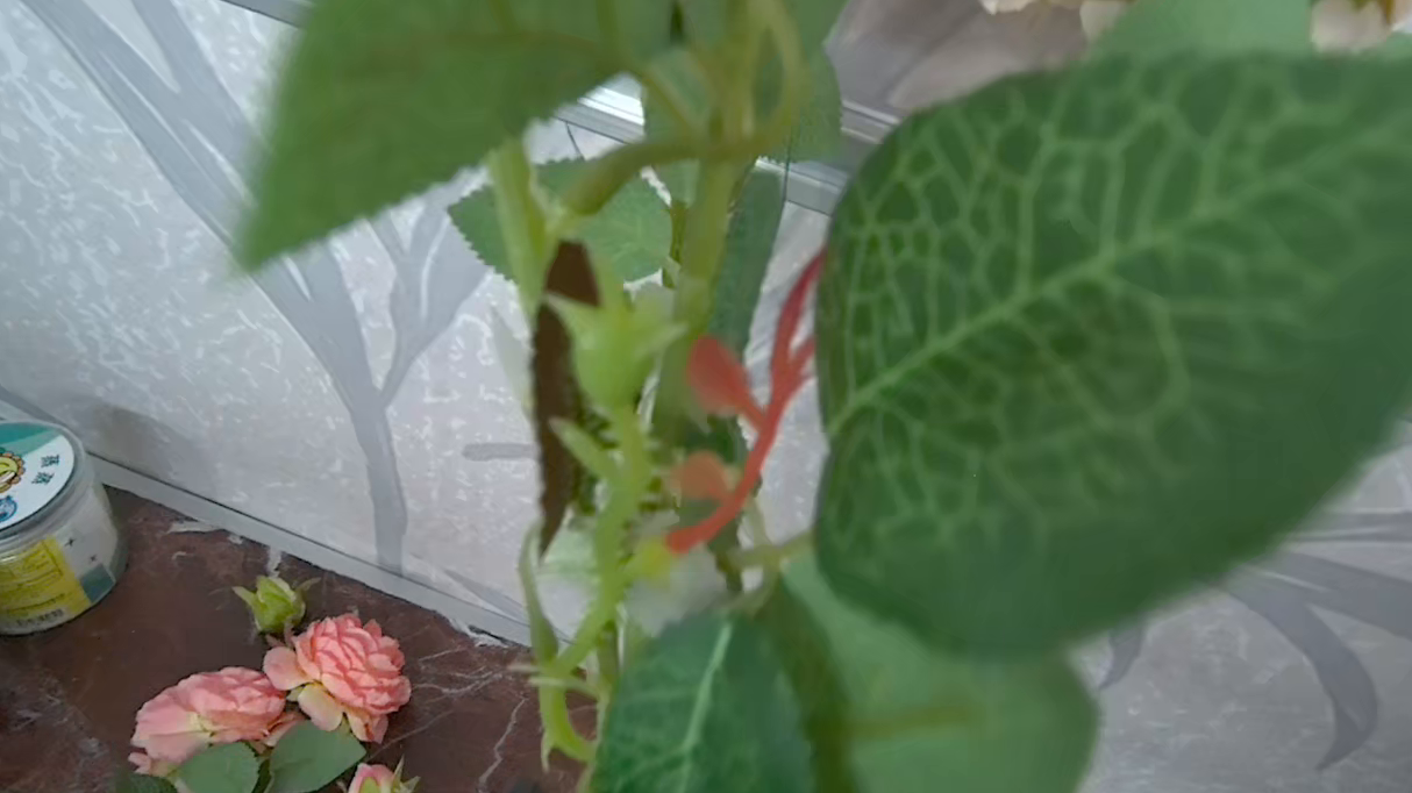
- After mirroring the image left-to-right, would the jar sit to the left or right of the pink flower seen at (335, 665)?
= right
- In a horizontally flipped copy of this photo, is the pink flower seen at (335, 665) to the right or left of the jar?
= left
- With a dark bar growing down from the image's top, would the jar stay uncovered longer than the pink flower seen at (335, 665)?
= no
